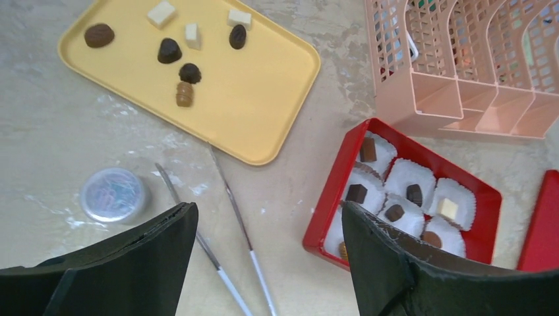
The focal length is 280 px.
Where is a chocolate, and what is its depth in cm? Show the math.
Location: (169, 50)
Endpoints: (169, 38), (169, 63)
Size in pixels = 63 - 38 = 25 px
Real size: about 3.3 cm
Distance from the camera = focal length * real size / size in pixels = 280 * 3.3 / 25 = 37.0 cm
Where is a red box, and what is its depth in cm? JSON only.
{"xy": [327, 214], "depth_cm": 35.2}
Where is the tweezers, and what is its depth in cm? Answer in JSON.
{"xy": [231, 197], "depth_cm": 37.2}
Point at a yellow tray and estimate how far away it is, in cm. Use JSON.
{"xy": [263, 99], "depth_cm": 41.7}
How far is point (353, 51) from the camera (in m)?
0.487
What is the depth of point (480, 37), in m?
0.472
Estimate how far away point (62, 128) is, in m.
0.337
